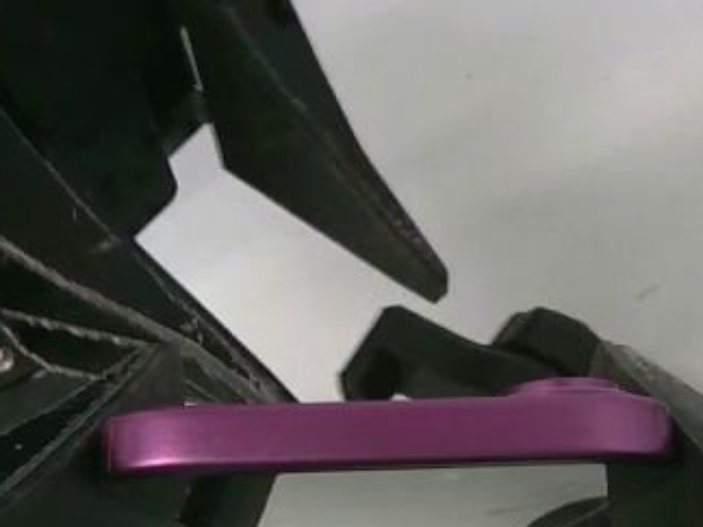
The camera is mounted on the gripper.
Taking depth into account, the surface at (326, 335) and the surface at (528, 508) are 12.1 inches apart.
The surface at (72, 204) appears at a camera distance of 6.6 inches.
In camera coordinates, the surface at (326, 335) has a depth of 17.1 inches.
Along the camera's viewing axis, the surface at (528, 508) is 5.1 inches out.
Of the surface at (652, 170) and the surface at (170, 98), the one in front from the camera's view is the surface at (170, 98).
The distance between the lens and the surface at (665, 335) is 14.7 inches.
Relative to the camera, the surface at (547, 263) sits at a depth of 16.0 inches.
